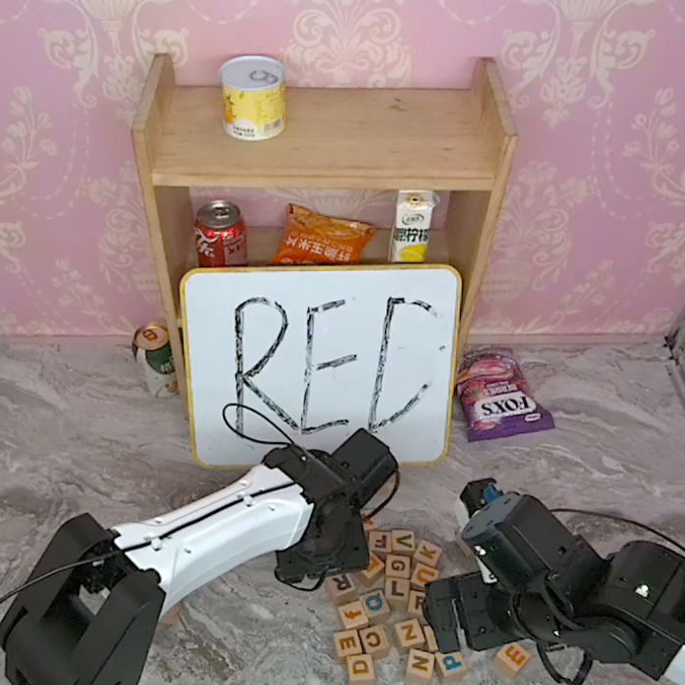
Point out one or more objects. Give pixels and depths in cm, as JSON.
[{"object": "purple candy bag", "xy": [497, 399], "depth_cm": 110.8}, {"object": "green white bottle", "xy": [153, 346], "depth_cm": 107.3}, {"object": "small milk carton", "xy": [415, 211], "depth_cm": 89.6}, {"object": "orange snack bag", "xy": [307, 237], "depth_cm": 99.5}, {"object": "wooden shelf", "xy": [460, 142], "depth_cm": 84.2}, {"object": "red soda can", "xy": [219, 226], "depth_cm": 90.8}]
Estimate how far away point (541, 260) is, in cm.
113.6
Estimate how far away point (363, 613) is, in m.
0.900
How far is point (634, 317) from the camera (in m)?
1.239
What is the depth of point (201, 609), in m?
0.932
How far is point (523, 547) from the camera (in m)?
0.552
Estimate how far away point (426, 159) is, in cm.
81.1
